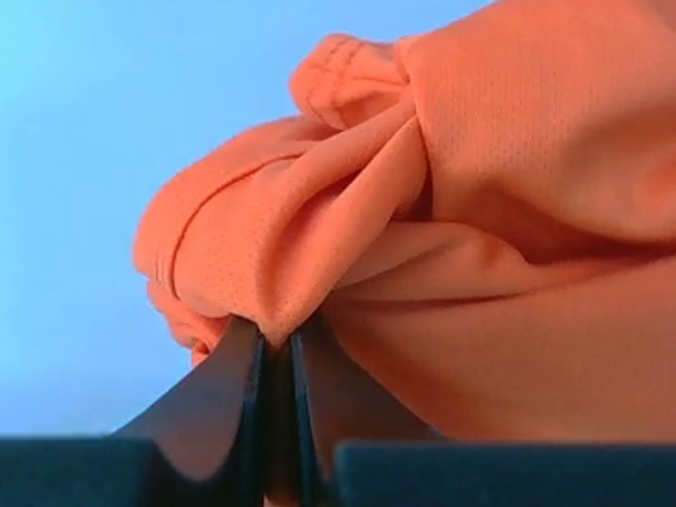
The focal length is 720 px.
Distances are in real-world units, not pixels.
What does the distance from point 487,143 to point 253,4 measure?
1.707 feet

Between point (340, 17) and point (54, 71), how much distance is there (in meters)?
0.256

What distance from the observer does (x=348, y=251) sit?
123 millimetres

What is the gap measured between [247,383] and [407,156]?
0.056m

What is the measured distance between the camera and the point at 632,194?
14.3cm

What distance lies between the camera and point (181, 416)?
0.276 feet

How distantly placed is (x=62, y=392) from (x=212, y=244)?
0.785m

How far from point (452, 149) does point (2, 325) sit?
2.367 ft

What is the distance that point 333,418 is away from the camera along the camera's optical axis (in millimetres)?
84

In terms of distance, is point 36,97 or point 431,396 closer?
point 431,396

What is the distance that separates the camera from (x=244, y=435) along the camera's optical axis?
0.078 m

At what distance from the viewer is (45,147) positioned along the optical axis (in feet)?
2.055

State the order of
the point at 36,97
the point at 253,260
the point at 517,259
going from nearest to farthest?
the point at 253,260 < the point at 517,259 < the point at 36,97

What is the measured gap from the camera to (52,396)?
83.5 cm

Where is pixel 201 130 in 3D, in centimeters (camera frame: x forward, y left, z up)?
(67.0, 12.9, 11.6)

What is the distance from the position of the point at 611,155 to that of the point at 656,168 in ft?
0.037

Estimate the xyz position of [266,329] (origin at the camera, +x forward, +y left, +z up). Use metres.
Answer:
(0.120, 0.012, -0.012)

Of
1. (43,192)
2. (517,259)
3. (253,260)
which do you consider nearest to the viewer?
(253,260)

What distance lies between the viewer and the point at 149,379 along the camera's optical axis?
0.870 metres

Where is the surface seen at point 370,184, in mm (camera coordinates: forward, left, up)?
(128, -6, 12)

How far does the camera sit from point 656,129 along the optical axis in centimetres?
13.9

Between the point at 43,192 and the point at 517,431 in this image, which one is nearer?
the point at 517,431

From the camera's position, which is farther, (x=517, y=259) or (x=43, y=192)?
(x=43, y=192)
